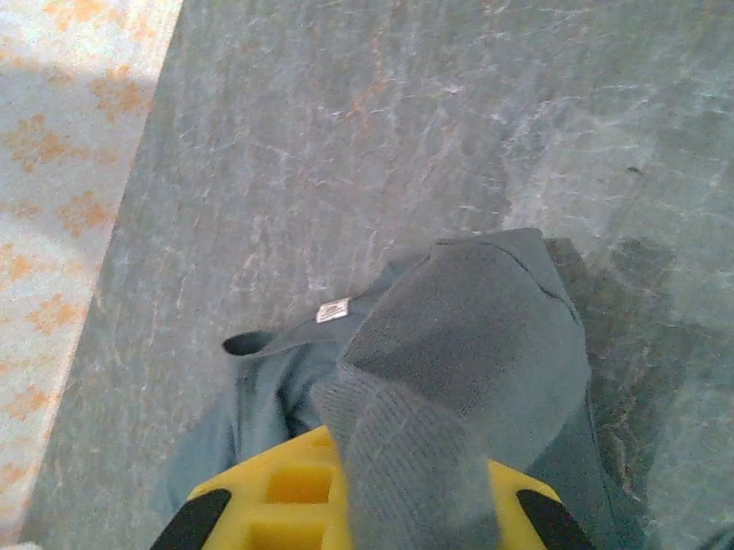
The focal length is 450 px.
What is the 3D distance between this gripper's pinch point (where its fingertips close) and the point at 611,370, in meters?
0.230

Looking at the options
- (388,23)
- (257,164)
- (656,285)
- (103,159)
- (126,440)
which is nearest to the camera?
(656,285)

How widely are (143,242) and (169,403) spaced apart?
18.4 cm

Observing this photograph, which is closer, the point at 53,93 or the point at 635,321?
the point at 635,321

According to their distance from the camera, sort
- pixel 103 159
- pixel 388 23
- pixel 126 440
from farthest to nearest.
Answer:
pixel 126 440 → pixel 103 159 → pixel 388 23

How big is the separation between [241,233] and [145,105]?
207 millimetres

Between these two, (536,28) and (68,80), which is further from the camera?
(68,80)

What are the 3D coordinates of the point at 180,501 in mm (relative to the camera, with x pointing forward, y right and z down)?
(470, -202, 244)

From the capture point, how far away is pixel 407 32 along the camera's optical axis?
0.334 metres

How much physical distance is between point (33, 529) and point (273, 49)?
763 millimetres

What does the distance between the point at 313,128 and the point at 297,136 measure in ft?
0.060

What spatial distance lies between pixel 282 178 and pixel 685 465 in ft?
1.163

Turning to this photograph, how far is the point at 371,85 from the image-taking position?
1.153 ft

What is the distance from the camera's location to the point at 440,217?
32.4 cm

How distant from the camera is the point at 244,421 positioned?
40.3 centimetres

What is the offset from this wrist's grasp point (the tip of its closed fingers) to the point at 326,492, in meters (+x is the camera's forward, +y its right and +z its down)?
(-0.021, -0.008, 0.001)

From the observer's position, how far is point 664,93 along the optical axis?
0.253m

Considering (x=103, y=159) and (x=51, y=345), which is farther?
(x=51, y=345)

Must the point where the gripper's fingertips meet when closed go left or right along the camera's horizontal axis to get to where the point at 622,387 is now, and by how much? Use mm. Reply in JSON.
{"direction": "right", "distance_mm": 150}

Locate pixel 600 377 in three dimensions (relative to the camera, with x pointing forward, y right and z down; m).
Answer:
(0.273, 0.140, 0.065)

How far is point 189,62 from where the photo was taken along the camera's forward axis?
462 mm

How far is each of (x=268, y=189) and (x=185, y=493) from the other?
1.069 ft

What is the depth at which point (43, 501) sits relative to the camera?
648 millimetres

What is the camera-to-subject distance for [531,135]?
0.291 metres

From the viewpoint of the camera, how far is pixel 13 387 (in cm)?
56.3

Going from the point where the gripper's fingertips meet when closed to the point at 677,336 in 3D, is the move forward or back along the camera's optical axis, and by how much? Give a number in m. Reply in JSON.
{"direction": "forward", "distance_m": 0.159}

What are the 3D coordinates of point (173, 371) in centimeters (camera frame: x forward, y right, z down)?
(48.6, -21.5, 11.0)
